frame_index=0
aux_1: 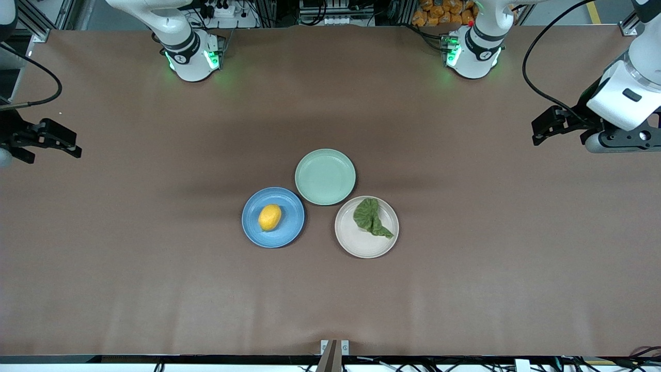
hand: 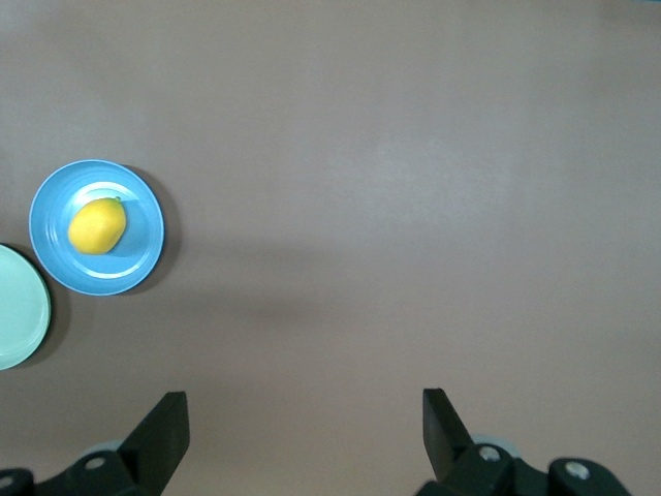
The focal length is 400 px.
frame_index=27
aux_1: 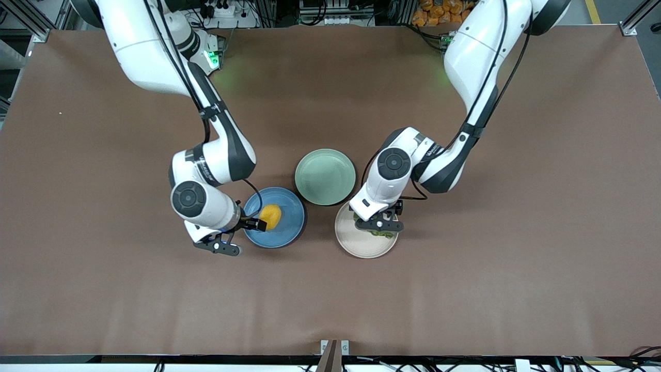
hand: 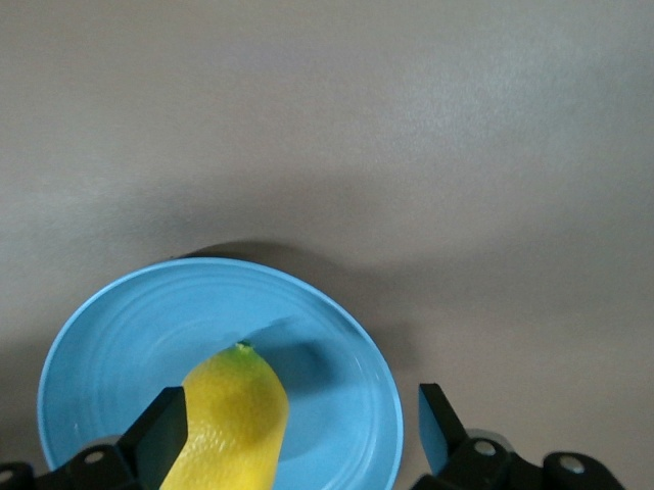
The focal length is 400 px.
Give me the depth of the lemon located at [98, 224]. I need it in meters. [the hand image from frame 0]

0.536 meters.

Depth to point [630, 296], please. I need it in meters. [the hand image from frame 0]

It's roughly 0.583 meters from the lens.

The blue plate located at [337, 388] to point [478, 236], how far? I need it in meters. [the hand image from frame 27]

Estimated: 0.113 meters.

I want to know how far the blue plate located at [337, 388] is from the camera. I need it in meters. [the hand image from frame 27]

The depth is 0.220 meters.

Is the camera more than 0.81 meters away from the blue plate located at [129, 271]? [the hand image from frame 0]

No

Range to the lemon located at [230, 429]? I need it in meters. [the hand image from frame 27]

Close to 0.173 meters.

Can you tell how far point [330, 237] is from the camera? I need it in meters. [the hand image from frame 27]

That's 0.213 meters.

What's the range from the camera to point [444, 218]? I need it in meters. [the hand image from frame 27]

That's 0.210 meters.

